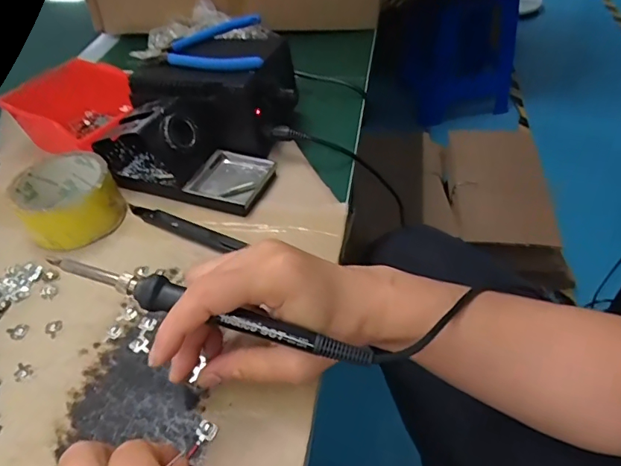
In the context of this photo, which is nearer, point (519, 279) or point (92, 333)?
point (92, 333)

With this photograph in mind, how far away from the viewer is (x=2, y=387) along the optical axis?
0.34 m

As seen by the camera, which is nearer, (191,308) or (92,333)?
(191,308)

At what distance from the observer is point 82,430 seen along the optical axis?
1.022 ft

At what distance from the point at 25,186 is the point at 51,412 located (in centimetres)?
22.0

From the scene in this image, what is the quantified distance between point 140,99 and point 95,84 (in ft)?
0.43

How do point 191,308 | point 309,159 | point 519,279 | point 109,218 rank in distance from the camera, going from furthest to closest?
point 519,279 → point 309,159 → point 109,218 → point 191,308

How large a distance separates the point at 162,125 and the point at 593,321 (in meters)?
0.39

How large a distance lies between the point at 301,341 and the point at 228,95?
0.27 meters

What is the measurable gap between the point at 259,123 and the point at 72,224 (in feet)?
0.64

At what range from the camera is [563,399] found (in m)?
0.32

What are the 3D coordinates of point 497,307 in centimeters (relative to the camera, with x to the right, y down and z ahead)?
(12.8, 5.1, 32.7)

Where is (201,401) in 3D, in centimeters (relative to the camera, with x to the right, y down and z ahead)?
(-7.3, 11.2, 31.9)

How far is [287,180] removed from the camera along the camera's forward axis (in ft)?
1.56

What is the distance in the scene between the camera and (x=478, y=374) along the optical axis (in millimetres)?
327

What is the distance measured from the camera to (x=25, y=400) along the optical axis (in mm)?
327

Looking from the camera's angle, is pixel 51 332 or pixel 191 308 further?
pixel 51 332

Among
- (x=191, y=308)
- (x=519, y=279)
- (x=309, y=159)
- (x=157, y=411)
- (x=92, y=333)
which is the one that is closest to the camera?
(x=191, y=308)

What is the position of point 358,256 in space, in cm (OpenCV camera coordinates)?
(11.7, 5.8, 115.5)

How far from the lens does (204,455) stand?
294 millimetres

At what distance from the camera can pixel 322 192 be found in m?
0.45

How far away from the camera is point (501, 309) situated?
1.071ft

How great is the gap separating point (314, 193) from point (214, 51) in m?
0.21
